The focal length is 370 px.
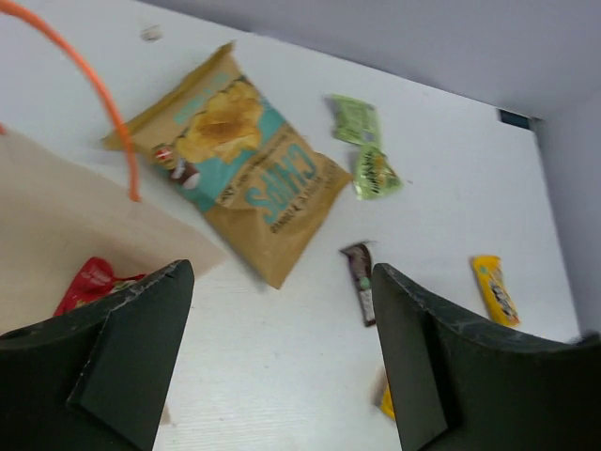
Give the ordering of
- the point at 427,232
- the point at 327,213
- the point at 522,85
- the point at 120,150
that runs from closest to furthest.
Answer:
the point at 120,150 < the point at 327,213 < the point at 427,232 < the point at 522,85

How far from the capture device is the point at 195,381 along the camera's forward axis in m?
0.43

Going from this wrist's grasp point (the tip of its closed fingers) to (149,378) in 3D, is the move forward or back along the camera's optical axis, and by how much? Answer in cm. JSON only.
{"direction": "back", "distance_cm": 4.0}

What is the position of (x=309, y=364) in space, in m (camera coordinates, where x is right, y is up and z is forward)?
(0.022, -0.182, 0.495)

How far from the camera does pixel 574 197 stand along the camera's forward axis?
2.634 feet

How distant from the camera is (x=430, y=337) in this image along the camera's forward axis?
8.5 cm

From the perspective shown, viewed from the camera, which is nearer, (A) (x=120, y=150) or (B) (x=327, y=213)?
(A) (x=120, y=150)

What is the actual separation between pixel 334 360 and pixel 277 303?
11.4cm

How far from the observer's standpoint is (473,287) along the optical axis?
25.48 inches

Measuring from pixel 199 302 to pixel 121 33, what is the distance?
0.39 metres

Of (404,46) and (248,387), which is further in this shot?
(404,46)

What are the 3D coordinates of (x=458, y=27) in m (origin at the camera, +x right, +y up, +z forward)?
(0.271, 0.330, 0.599)

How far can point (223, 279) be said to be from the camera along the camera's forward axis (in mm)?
478

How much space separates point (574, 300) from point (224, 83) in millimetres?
815

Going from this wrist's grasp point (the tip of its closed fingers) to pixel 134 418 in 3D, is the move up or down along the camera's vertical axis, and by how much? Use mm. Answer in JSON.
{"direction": "down", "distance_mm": 35}

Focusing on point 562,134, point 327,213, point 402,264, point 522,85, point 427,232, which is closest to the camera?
point 327,213

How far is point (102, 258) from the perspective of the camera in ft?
1.36

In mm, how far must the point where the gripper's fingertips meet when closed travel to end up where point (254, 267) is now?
329

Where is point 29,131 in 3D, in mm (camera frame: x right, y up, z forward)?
(-313, 116, 432)

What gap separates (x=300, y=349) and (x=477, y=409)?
1.480ft

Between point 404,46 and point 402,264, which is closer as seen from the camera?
point 402,264

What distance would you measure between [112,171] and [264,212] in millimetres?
196

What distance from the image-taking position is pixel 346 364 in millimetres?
516

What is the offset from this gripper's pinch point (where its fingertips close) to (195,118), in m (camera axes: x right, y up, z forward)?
(-0.109, 0.145, 0.280)

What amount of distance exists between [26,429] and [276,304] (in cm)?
43.9

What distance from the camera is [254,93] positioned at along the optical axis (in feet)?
1.53

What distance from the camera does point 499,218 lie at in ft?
2.36
